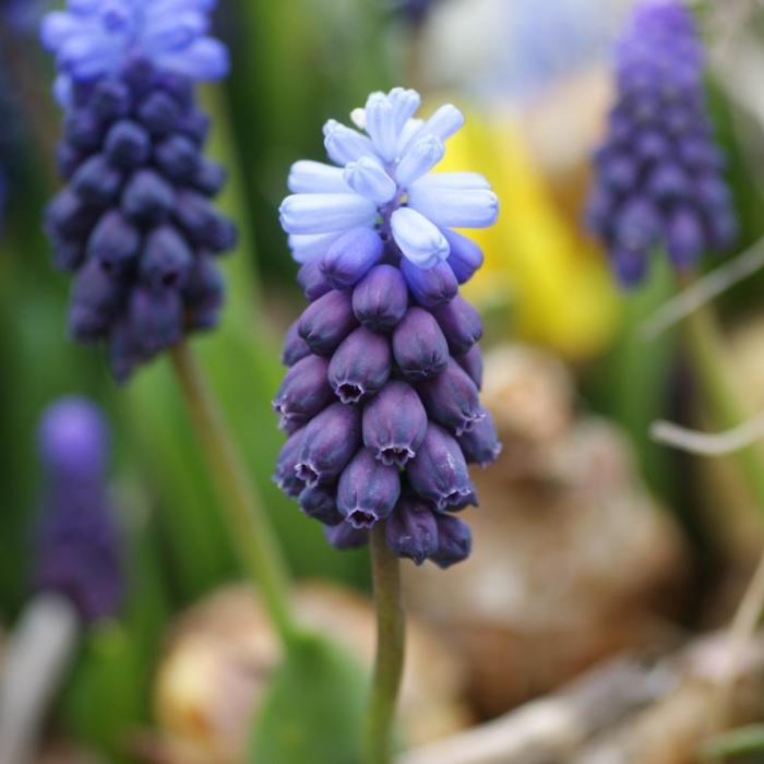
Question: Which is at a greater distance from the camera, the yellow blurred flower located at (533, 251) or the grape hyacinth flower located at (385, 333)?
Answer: The yellow blurred flower is farther.

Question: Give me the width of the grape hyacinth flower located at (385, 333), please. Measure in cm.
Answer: roughly 1.6 cm

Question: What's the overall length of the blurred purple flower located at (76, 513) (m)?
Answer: Approximately 0.028 m.

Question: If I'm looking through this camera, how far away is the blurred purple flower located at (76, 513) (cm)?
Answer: Around 24.5 cm.

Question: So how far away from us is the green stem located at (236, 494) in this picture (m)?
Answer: The depth is 0.213 m.

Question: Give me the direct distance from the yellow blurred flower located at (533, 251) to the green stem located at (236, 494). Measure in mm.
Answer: About 84 mm.

